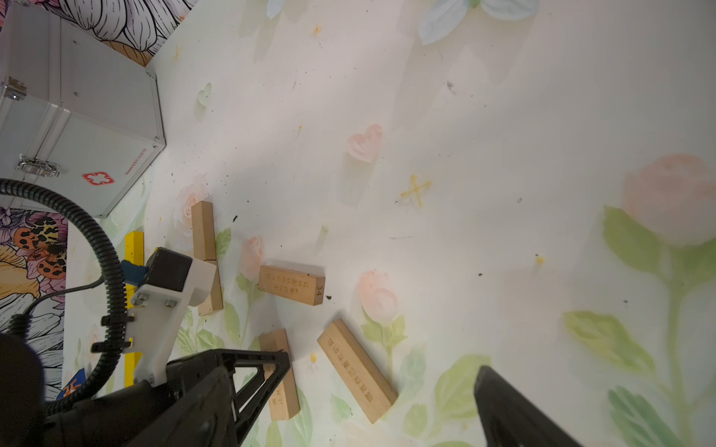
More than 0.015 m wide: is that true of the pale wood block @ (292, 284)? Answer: Yes.
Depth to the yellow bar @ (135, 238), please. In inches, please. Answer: About 16.5 in.
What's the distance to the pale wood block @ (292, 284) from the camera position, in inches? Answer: About 9.6 in.
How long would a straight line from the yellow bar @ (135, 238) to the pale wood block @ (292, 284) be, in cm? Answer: About 35.1 cm.
